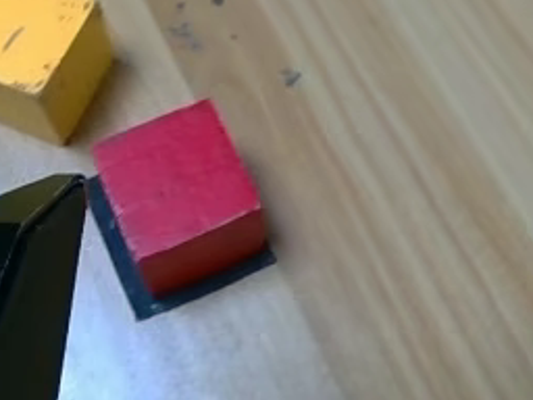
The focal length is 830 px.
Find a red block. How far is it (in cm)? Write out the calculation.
Pixel: (180, 188)
Endpoints: (150, 120), (214, 272)
Apparent size = sqrt((214 - 150)^2 + (272 - 120)^2) = 165 px
True size: about 5.1 cm
Depth = focal length * true size / apparent size = 830 * 5.1 / 165 = 25.7 cm
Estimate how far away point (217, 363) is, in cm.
25.5
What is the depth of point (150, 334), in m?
0.259
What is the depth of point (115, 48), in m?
0.303
